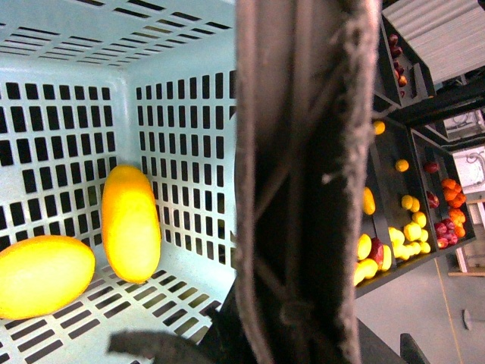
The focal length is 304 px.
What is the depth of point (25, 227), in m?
0.267
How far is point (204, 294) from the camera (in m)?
0.287
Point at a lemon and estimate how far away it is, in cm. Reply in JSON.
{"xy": [41, 275], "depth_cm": 23.4}
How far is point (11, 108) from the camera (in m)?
0.246
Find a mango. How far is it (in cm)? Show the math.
Location: (130, 223)
Opposite edges: (131, 165), (131, 282)
Size in the image = 282 - 165 = 117 px
True size ≈ 11.3 cm
Distance = focal length × true size / size in the image = 304 × 11.3 / 117 = 29.4 cm
